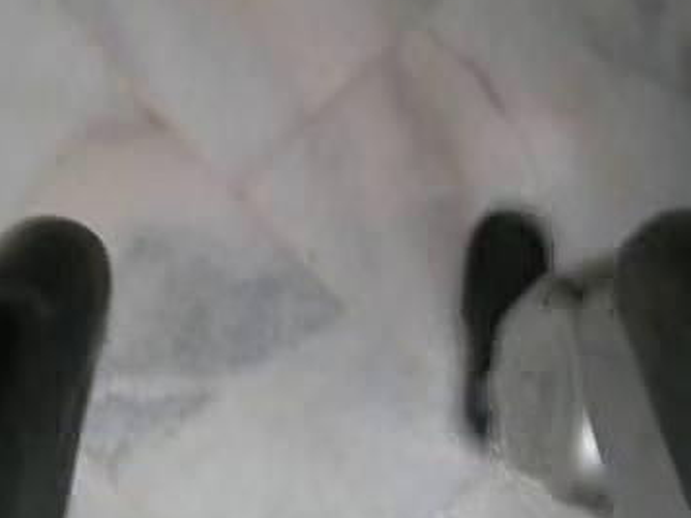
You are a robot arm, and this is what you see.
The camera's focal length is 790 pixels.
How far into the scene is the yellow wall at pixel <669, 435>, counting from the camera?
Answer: I don't see a yellow wall.
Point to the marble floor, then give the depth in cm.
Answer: <268, 43>, 60.4 centimeters
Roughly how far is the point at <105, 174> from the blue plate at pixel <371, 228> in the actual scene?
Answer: No blue plate in view, so I can't say.
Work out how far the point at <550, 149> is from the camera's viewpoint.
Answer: about 61.4 centimeters
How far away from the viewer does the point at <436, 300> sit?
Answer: about 62.8 centimeters
